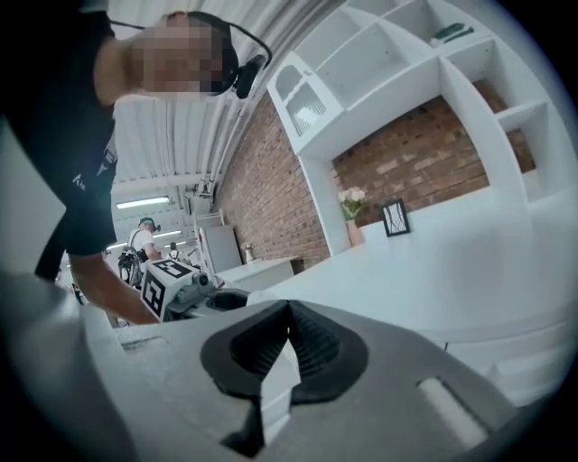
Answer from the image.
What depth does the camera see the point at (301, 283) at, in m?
Around 0.358 m
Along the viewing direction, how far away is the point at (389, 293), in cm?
Around 17.4 cm
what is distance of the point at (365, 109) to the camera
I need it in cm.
Around 39.3 cm
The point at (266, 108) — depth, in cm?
Around 121.4 cm
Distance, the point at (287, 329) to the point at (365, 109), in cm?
Around 69.4 cm
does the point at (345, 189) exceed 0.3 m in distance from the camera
Yes
